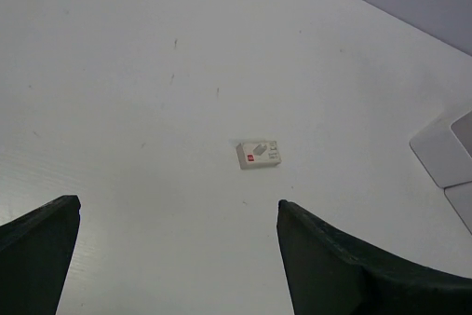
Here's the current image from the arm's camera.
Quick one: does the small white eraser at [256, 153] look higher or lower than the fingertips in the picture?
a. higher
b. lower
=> a
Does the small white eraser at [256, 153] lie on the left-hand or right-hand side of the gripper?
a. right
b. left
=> a
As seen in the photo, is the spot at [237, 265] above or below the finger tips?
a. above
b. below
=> b
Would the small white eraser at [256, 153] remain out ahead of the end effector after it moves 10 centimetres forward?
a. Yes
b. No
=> a
